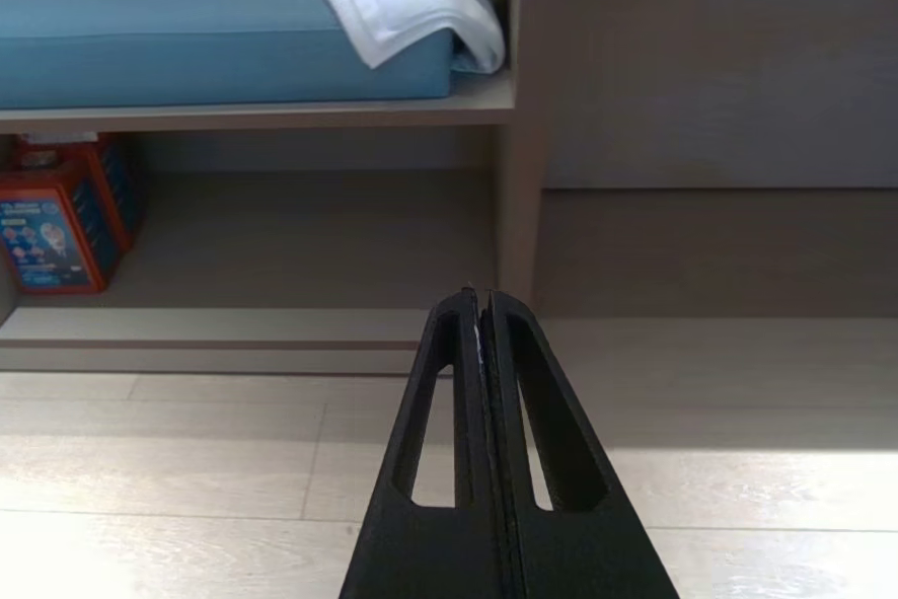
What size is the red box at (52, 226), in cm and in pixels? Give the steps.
Real size ≈ 20.4 cm
Opposite edges: (24, 169), (85, 292)
Size in the image = √((85 - 24)² + (292 - 169)²) = 137 px
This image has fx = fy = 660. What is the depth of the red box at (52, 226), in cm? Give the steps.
Depth = focal length · real size / size in the image = 660 · 20.4 / 137 = 98.3 cm
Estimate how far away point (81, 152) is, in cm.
104.1
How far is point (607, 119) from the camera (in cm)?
125.5
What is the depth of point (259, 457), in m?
0.92
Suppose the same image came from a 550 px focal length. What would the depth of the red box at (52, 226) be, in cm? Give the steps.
Depth = focal length · real size / size in the image = 550 · 20.4 / 137 = 81.9 cm
